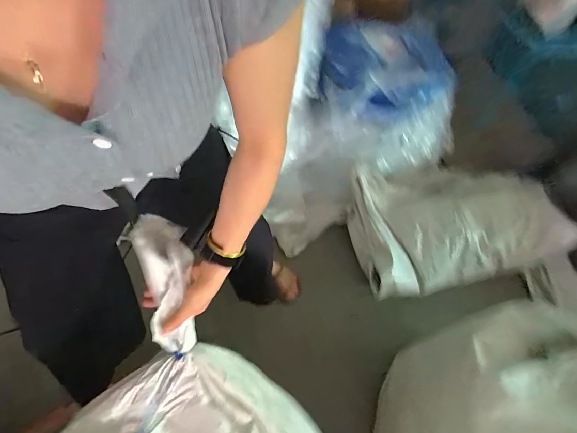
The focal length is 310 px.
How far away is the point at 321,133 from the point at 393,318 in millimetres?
699

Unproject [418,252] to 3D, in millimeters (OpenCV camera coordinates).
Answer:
(481, 135, 1137)

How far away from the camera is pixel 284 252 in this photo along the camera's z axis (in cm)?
120.4

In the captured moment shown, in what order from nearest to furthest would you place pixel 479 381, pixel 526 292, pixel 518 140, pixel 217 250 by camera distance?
pixel 217 250 < pixel 479 381 < pixel 518 140 < pixel 526 292

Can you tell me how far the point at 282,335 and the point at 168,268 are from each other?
0.754 meters

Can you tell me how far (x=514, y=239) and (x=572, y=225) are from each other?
24.5 centimetres

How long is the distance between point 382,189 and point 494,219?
40.8cm

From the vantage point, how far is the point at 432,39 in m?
1.181

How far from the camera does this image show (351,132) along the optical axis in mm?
1154

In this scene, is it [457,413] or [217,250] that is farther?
[457,413]

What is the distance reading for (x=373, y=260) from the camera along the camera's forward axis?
1.122 meters

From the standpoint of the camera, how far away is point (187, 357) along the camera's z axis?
53.3 centimetres

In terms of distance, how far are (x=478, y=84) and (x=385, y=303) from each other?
946mm

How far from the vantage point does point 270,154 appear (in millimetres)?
390

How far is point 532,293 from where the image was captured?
115.0 centimetres

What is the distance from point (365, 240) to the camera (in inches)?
45.20

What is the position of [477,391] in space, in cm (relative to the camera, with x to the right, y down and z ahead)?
(45.6, 42.3, 74.1)

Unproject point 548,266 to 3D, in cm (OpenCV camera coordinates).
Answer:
(103.6, 20.1, 121.9)

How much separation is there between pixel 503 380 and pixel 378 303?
0.428 metres

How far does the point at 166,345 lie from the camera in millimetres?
503

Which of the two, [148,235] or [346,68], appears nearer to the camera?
[148,235]

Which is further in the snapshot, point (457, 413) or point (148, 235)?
point (457, 413)

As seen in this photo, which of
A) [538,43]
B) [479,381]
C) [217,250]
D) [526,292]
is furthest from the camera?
[526,292]
